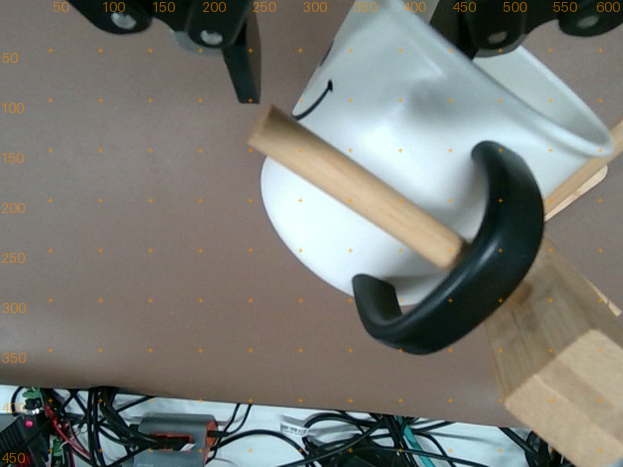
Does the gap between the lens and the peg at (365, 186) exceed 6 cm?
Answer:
yes
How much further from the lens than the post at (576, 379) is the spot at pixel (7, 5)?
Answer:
37.3 cm
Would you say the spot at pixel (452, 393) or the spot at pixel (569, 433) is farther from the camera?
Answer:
the spot at pixel (452, 393)
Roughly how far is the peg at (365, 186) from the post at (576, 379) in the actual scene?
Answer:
5.9 cm
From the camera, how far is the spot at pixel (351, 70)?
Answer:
13.7 cm
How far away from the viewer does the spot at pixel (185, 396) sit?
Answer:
55.9 cm
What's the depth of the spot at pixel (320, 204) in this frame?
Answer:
14.7 cm
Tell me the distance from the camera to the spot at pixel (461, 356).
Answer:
46.4 cm
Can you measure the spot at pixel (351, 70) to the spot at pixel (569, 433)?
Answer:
10.7 cm
